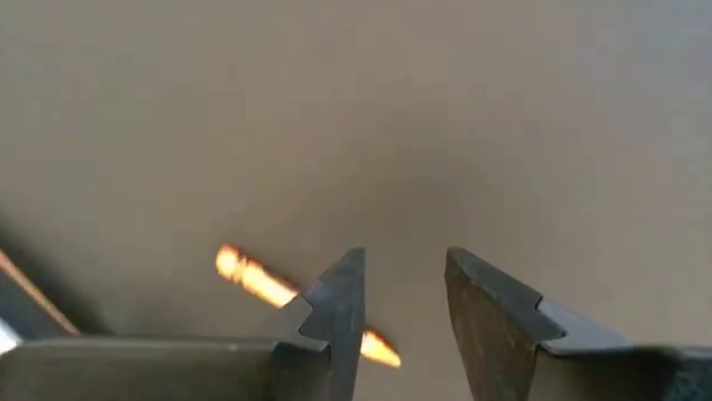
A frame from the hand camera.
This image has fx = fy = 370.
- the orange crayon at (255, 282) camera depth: 17 cm
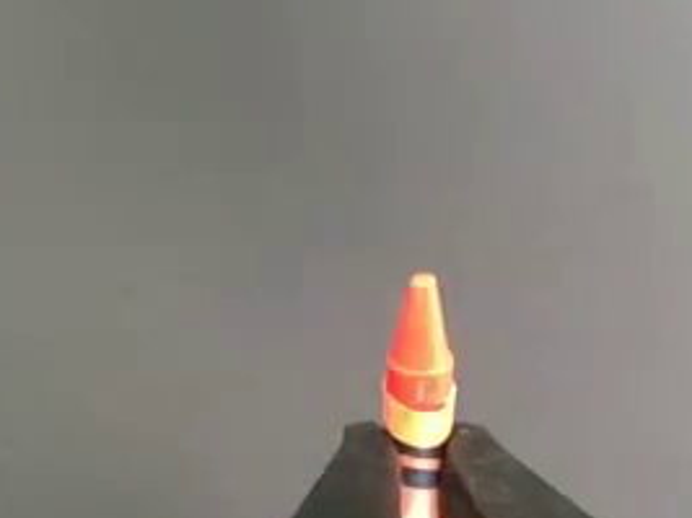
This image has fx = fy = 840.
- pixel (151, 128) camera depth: 21 cm
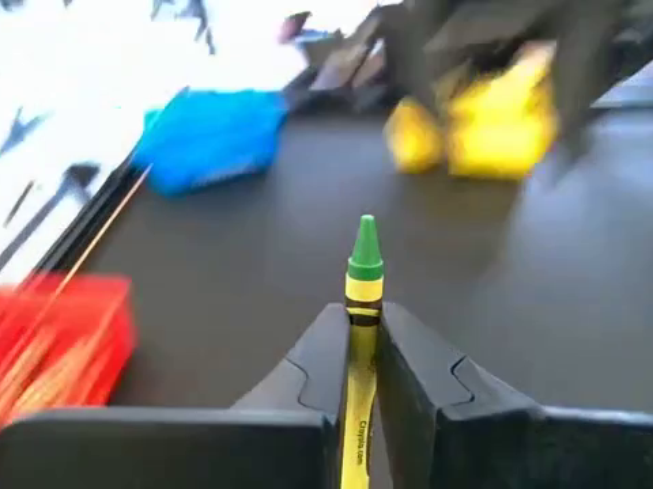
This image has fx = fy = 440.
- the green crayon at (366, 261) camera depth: 10 cm
